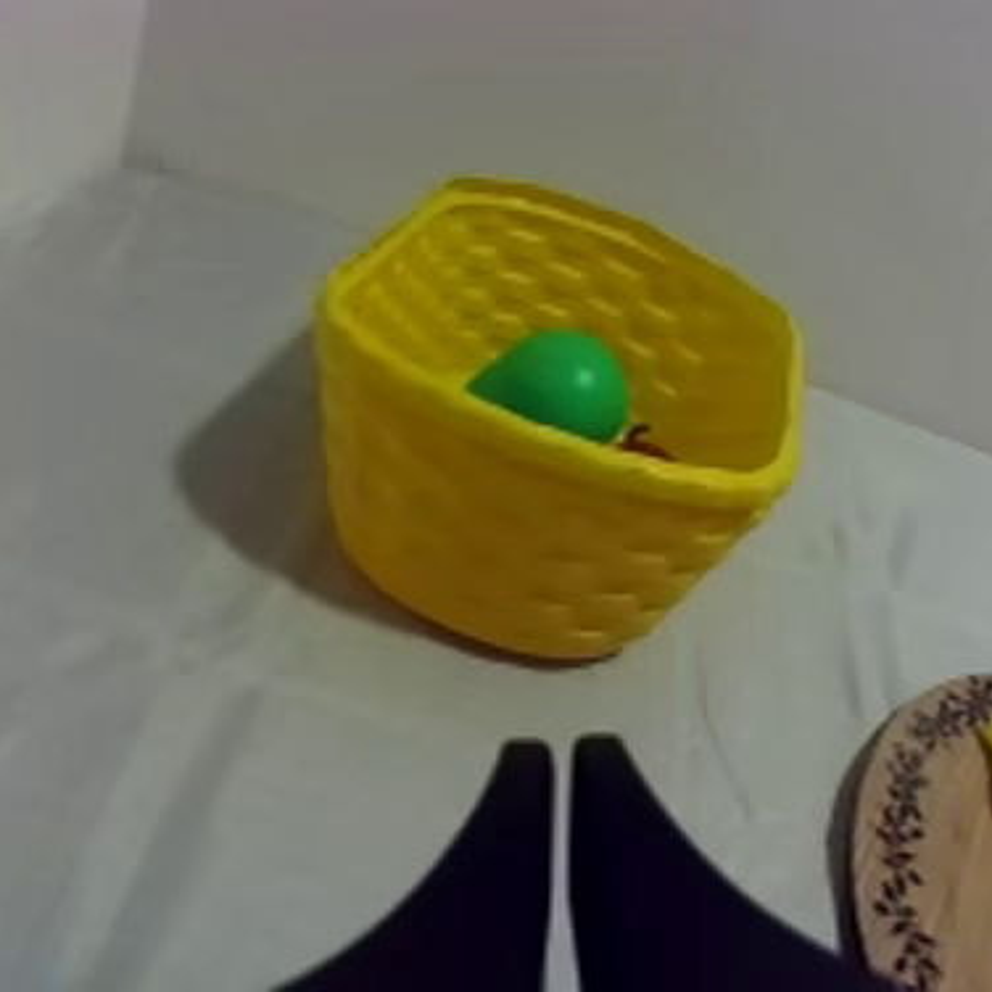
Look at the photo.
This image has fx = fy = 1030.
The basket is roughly 16.4cm across.
